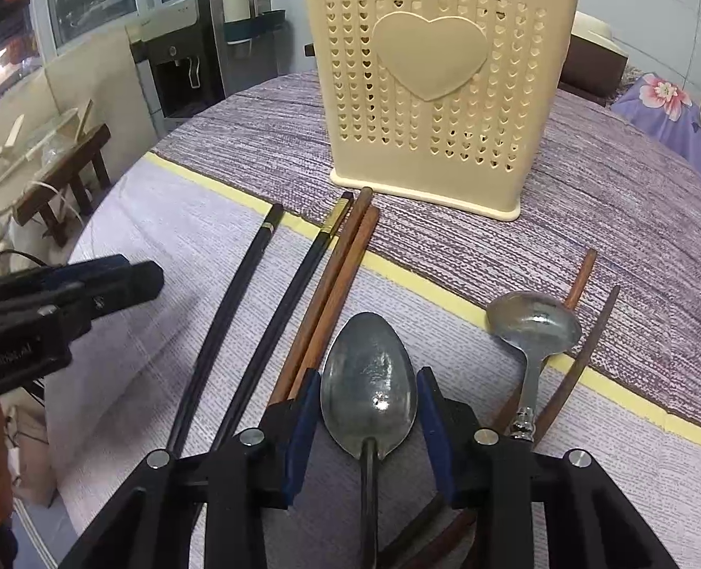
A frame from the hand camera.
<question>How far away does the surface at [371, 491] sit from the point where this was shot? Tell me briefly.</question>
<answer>It's roughly 94mm from the lens.</answer>
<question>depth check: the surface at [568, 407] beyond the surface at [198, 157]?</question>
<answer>Nope.</answer>
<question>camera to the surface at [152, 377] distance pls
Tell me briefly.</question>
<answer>Around 135mm.</answer>
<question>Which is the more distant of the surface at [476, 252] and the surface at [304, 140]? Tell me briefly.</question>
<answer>The surface at [304, 140] is farther.</answer>
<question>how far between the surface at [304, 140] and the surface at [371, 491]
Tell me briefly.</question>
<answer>I'd say 273mm.</answer>
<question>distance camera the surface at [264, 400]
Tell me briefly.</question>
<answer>The depth is 126mm.</answer>
